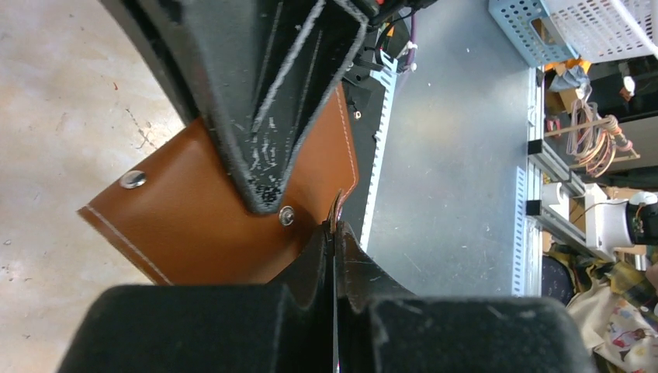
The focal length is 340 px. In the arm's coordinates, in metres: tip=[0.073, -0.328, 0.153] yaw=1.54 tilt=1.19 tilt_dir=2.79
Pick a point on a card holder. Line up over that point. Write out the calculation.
Card holder: pixel (186, 233)
Where the gripper would land: (221, 241)
Gap right in the picture ≈ -0.062 m
Gap up in the picture ≈ -0.004 m
Picture right, in the arm's axes = (cos(yaw), sin(yaw)) = (cos(1.54), sin(1.54)) = (0.031, 1.000)
Picture up, in the arm's axes = (-sin(yaw), cos(yaw)) = (-1.000, 0.031)
Move = gap right * picture right + gap up * picture up = -0.062 * (0.031, 1.000) + (-0.004) * (-1.000, 0.031) = (0.002, -0.062) m
Goal = tip + move = (0.073, -0.328) + (0.002, -0.062) = (0.075, -0.390) m
Length of the move = sqrt(0.002^2 + (-0.062)^2) = 0.062 m
Lined up before moving (within 0.02 m)? 0.062 >= 0.02, so no
